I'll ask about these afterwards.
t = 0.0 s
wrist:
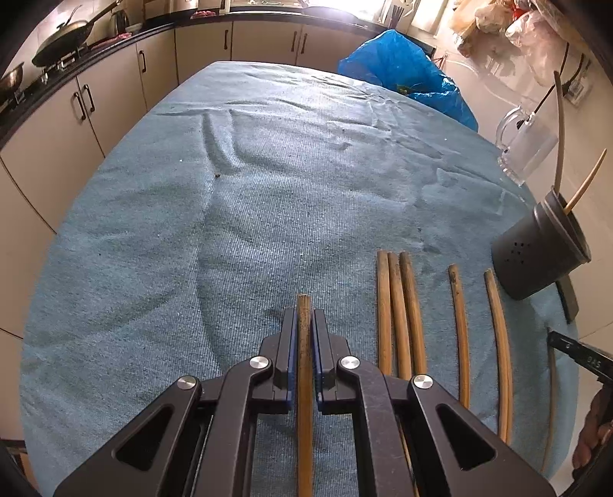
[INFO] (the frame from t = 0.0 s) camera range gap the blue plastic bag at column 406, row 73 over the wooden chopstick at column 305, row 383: 38 centimeters.
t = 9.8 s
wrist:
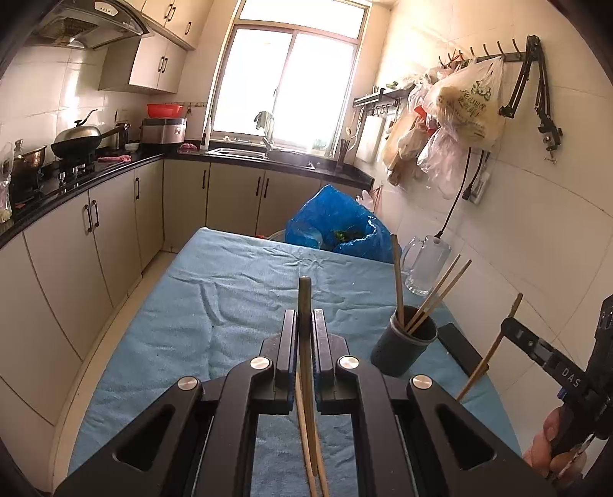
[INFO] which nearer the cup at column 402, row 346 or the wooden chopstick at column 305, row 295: The wooden chopstick.
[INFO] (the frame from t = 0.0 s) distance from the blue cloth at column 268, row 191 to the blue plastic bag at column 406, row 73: 68 centimeters.
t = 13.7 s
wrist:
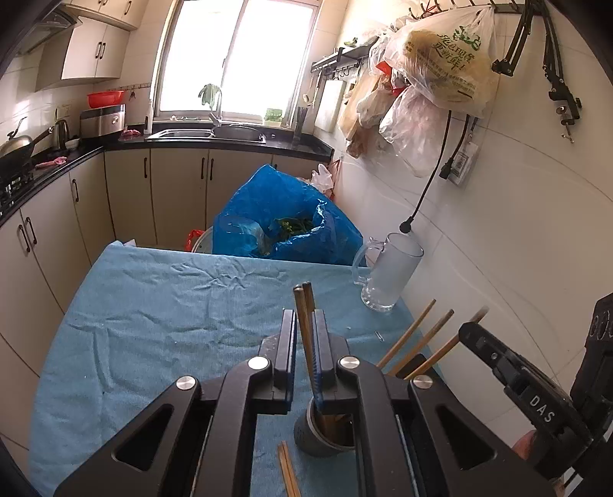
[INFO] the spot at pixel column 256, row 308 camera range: 40 centimeters.
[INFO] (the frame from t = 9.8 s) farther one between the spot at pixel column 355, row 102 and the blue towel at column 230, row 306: The spot at pixel column 355, row 102.
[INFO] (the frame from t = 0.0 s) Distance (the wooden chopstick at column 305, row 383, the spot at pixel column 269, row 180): 14 centimeters.
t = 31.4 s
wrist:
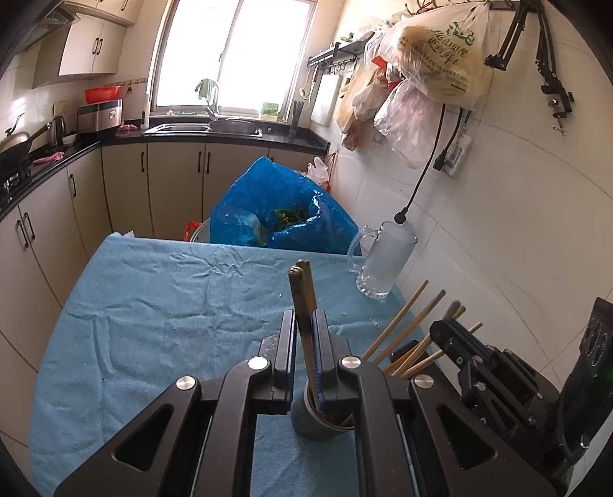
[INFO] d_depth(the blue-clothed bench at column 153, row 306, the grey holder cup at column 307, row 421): 12 centimeters.
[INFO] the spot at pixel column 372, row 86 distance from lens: 67 centimeters.
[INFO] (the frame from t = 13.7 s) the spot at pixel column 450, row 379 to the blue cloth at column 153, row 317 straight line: 66 centimeters.
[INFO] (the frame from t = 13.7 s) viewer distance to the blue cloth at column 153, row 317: 32 centimeters.
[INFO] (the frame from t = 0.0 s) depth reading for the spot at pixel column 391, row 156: 23 centimeters.
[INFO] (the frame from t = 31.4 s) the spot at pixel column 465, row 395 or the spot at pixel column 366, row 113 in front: The spot at pixel column 465, row 395.
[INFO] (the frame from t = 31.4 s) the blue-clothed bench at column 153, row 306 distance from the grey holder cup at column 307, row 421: 30 centimeters.
